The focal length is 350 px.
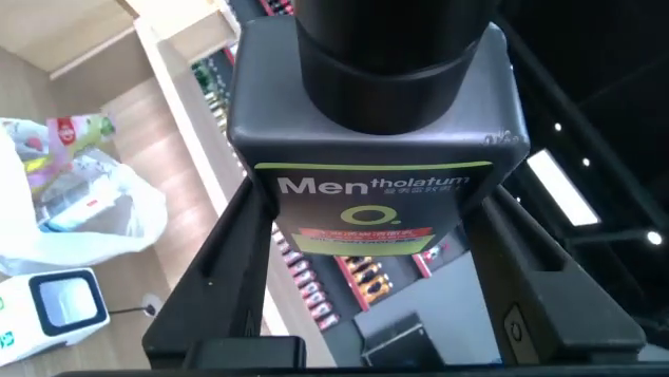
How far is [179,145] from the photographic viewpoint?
846 mm

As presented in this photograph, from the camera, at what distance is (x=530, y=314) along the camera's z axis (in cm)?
7.6

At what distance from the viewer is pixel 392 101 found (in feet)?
0.200

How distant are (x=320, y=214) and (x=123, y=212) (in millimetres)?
589

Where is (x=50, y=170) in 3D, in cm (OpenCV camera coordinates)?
(-38.8, -2.4, 46.2)

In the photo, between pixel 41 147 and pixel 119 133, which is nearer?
pixel 41 147

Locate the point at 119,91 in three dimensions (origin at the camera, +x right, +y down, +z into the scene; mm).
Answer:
(-566, -256, 895)

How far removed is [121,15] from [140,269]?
1.827 ft

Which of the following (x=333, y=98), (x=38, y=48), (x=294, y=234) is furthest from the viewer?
(x=38, y=48)

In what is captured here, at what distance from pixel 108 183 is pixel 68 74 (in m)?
0.474

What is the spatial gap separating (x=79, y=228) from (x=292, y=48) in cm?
59.9

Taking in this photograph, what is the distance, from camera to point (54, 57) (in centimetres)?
75.7

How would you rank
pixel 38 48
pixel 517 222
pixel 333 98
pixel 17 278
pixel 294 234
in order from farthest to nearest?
1. pixel 38 48
2. pixel 17 278
3. pixel 294 234
4. pixel 517 222
5. pixel 333 98

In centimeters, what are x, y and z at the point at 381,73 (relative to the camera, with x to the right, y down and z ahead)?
(0.8, -1.9, 5.6)

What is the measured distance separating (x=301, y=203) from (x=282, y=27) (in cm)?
4.5

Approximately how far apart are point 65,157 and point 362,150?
55.1cm

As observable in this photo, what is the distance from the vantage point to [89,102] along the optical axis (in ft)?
2.629

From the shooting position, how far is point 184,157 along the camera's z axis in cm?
83.4

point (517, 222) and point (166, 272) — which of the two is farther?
point (166, 272)

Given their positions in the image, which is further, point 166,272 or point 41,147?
point 166,272

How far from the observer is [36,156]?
45.4cm

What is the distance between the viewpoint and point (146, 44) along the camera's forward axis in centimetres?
77.0

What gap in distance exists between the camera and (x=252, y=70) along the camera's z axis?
0.076 m
